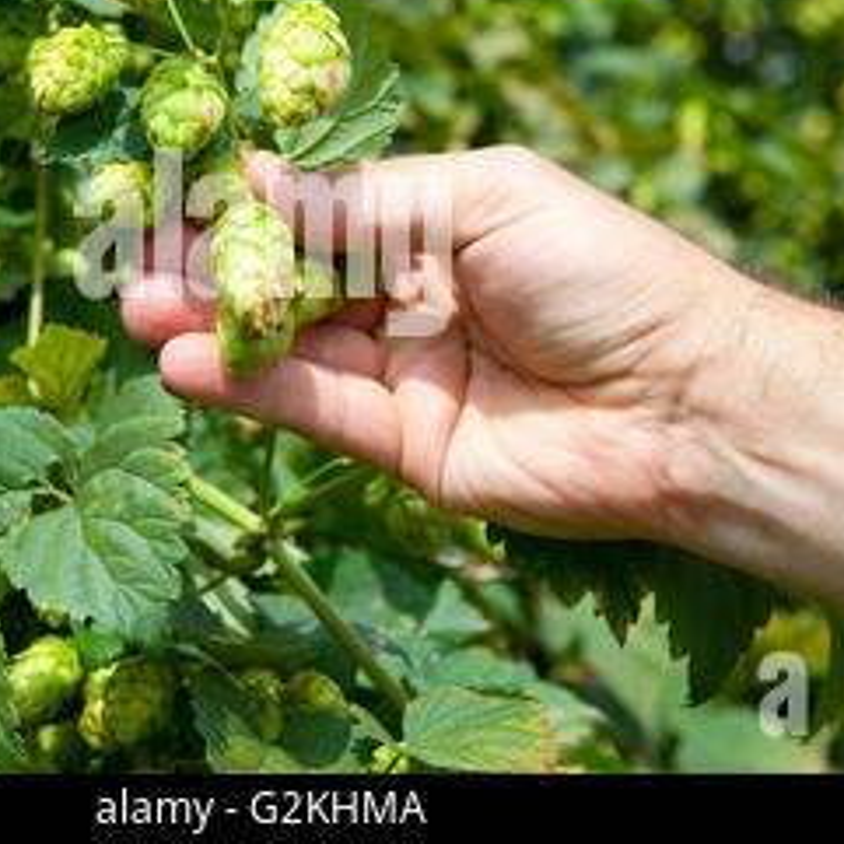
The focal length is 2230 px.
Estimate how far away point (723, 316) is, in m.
0.616
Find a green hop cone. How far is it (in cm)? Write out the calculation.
Position in the image: (253, 288)
Endpoints: (253, 204), (253, 372)
Span in pixels = 372 - 204 = 168 px
True span ≈ 4.3 cm
Distance from the camera = focal length · true span / span in pixels = 2230 · 4.3 / 168 = 57.1 cm
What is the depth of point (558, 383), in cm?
64.2
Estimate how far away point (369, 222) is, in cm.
62.5
